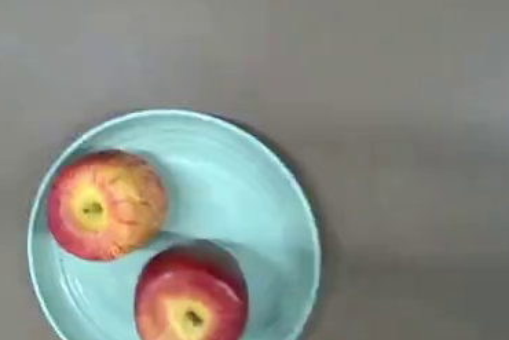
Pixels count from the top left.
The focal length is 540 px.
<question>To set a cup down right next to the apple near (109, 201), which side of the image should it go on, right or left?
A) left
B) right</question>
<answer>A</answer>
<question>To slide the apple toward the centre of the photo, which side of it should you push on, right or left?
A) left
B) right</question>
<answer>A</answer>
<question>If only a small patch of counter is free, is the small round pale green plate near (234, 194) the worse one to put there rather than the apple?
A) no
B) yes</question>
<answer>B</answer>
